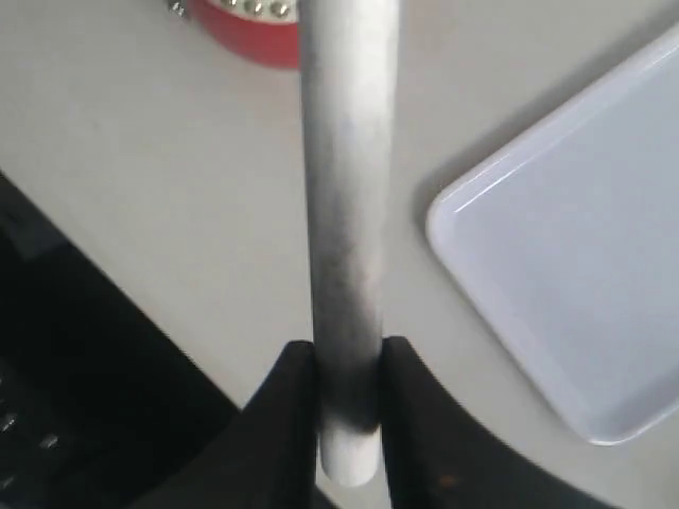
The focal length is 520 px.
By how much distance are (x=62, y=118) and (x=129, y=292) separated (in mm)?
123

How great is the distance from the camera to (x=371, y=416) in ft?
0.37

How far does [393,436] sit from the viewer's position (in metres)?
0.10

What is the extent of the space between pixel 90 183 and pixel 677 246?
1.245 feet

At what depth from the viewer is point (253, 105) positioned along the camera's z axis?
34.4 cm

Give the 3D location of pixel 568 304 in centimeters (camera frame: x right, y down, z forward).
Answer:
(14.6, 4.4, 33.4)

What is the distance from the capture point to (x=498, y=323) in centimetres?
33.6

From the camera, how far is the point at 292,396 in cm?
9.1

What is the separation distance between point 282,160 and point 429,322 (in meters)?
0.14

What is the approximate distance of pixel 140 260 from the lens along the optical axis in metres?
0.35

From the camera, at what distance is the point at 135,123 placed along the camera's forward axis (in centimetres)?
34.7

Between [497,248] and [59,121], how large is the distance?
0.30m

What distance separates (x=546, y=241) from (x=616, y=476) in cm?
15.9

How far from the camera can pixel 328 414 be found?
0.11 metres

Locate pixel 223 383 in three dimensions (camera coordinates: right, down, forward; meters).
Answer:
(-0.077, 0.099, 0.351)

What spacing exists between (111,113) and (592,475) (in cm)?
39.2

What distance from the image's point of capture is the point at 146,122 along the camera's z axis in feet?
1.14

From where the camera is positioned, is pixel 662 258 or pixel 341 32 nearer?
pixel 341 32

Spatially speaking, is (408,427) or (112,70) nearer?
(408,427)

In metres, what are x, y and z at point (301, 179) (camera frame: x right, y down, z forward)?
(-0.024, -0.037, 0.344)

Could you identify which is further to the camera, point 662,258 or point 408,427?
point 662,258
